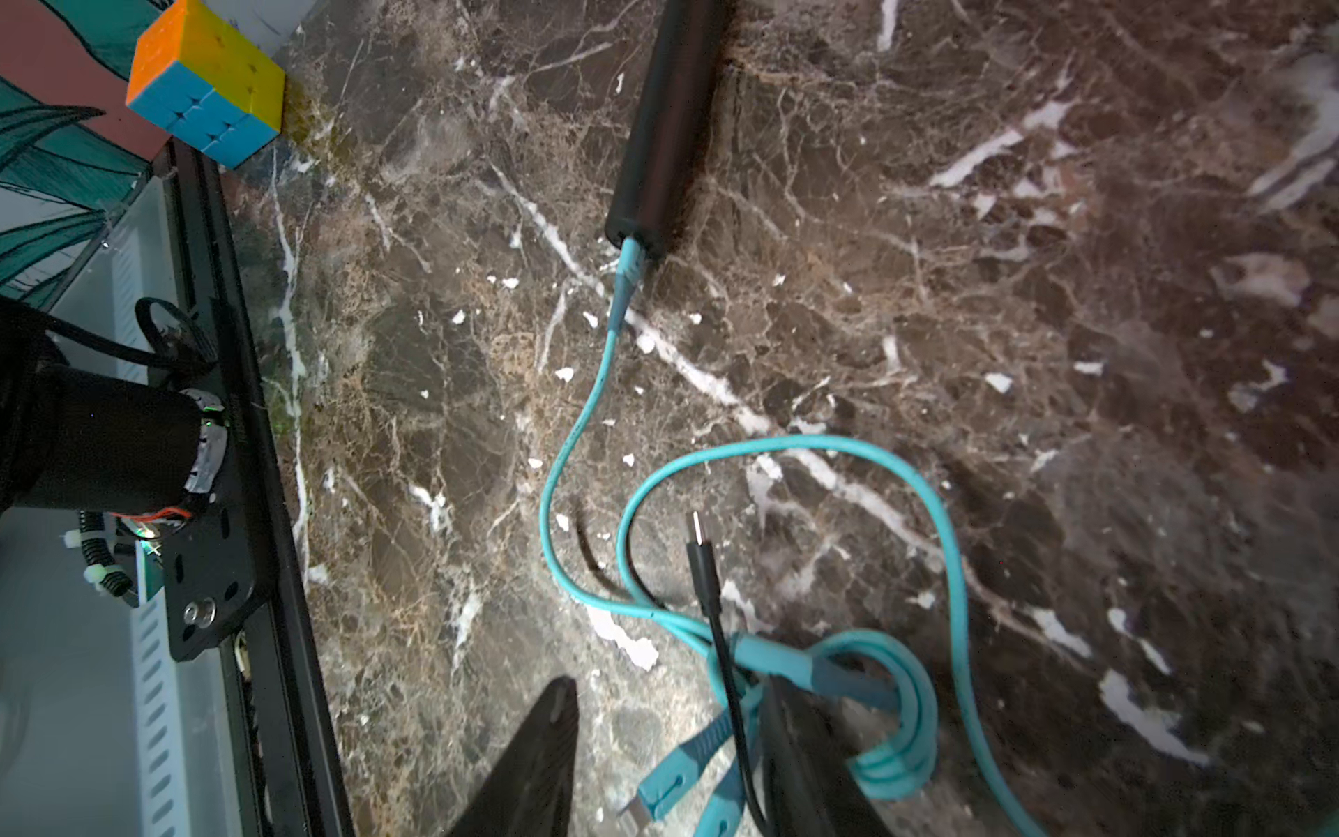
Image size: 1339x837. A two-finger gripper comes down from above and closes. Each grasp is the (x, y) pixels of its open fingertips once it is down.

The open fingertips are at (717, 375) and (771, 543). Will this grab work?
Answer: Yes

